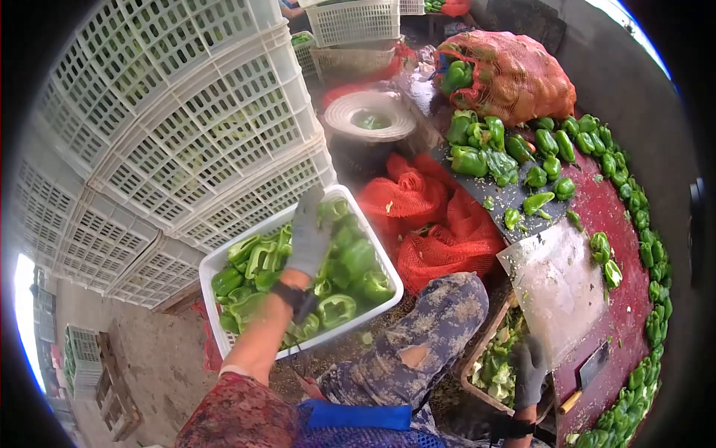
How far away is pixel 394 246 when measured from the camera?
2.608 feet

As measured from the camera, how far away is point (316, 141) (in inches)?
19.37

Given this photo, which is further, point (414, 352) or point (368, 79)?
point (368, 79)

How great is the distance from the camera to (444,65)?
0.533 m

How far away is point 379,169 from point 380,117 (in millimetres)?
206

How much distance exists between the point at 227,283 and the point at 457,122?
32.70 inches

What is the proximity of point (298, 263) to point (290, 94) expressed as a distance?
1.045ft

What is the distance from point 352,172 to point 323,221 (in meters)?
0.519

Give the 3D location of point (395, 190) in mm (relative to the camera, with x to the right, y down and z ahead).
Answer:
(119, -140, 691)

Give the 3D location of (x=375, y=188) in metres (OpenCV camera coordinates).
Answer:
(0.060, -0.152, 0.728)

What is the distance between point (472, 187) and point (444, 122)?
0.270 m

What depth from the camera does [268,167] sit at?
0.484 meters

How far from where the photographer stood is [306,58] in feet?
3.708

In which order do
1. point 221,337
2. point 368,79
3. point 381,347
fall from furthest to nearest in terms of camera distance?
point 368,79 > point 221,337 > point 381,347

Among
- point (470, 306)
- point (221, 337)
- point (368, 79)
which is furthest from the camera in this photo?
point (368, 79)

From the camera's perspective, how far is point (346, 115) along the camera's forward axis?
786mm

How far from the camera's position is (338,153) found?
864mm

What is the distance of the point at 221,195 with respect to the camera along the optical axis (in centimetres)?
47.4

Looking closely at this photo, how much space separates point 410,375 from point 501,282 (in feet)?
1.244

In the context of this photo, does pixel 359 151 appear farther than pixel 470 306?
Yes

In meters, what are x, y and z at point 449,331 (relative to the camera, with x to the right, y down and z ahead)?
(0.139, 0.143, 0.303)

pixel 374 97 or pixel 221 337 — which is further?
pixel 374 97

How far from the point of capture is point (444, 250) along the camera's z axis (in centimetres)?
60.2
